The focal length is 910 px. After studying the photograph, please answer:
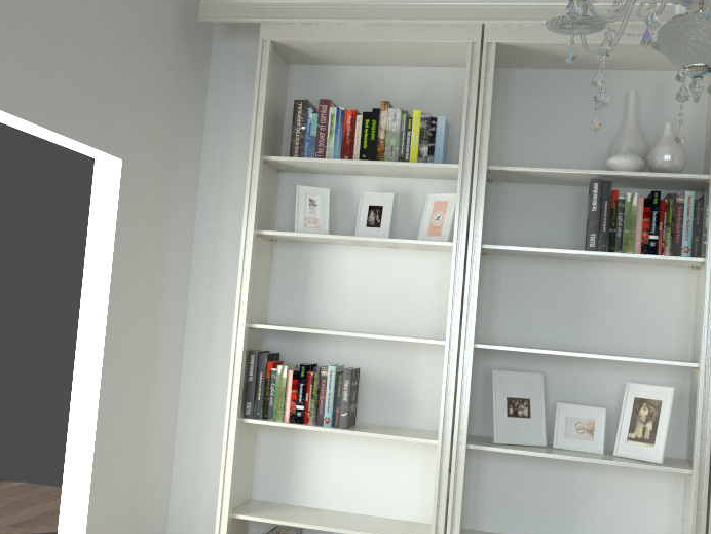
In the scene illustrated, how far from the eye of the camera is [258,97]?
156 inches

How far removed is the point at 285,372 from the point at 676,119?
78.9 inches

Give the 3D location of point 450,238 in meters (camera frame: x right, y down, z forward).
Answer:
(0.43, -0.13, 4.12)

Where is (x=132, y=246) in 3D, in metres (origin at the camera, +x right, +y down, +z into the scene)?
(-0.92, -0.08, 3.72)

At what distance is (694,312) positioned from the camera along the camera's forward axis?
12.8 feet

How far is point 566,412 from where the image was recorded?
386 centimetres

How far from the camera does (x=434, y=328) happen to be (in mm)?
4109

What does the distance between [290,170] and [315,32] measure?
654mm

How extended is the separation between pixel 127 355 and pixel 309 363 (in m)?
0.80

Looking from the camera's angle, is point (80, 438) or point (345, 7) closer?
point (80, 438)

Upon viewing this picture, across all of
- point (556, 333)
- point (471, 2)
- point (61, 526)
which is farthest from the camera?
point (556, 333)

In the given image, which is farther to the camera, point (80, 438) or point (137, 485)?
point (137, 485)

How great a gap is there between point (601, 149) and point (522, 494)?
1.54 meters

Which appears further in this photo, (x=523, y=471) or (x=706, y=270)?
(x=523, y=471)

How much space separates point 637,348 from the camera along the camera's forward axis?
3927mm

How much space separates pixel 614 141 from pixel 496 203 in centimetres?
56

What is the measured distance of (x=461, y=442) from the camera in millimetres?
3680

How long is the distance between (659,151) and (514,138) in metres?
0.66

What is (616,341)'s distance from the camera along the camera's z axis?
12.9 feet

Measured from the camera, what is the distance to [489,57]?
377 cm

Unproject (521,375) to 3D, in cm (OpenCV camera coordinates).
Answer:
(70, 46, 390)

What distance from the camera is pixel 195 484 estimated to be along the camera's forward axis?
4.29 metres

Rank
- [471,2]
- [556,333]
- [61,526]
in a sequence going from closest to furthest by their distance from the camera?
[61,526] < [471,2] < [556,333]
